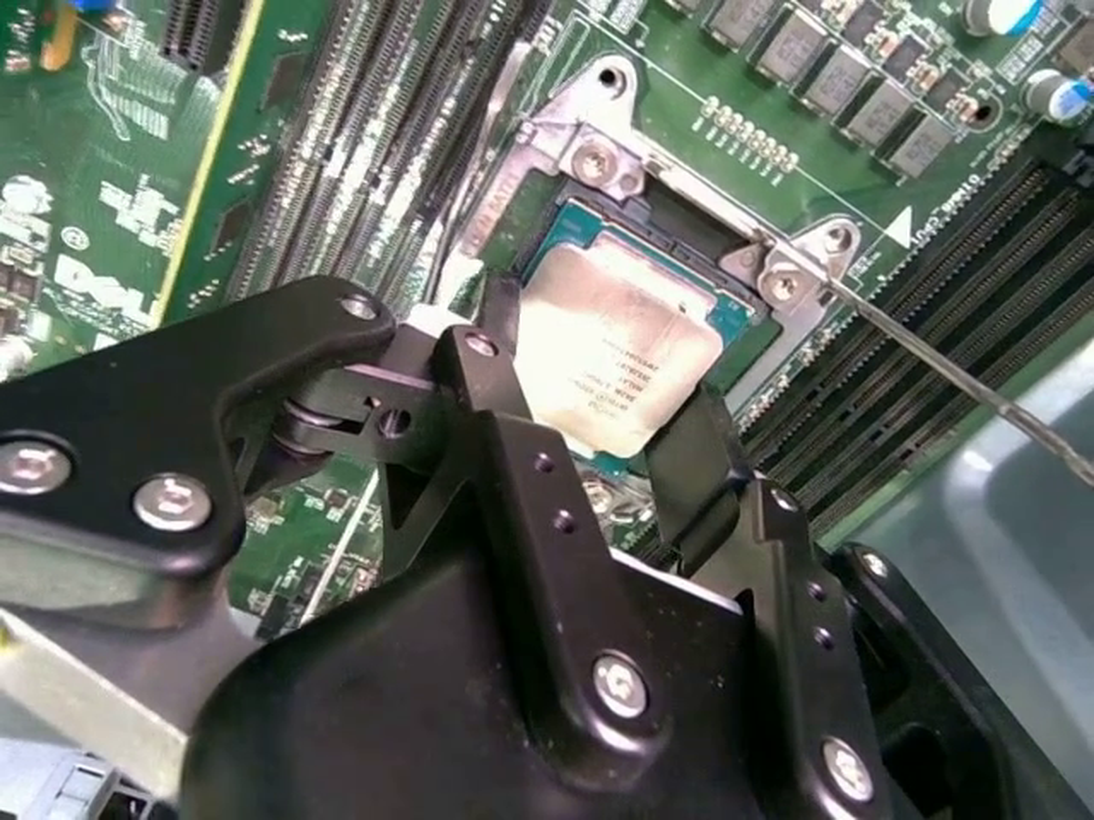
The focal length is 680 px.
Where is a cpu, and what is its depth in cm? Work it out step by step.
Location: (621, 351)
Endpoints: (522, 288), (691, 390)
Apparent size = √((691 - 522)² + (390 - 288)²) = 197 px
Actual size ≈ 4.4 cm
Depth = focal length × actual size / apparent size = 680 × 4.4 / 197 = 15.2 cm
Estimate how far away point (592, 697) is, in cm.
6.1
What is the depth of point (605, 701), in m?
0.061
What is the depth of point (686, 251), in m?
0.140
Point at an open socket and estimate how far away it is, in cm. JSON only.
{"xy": [588, 164], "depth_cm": 12.9}
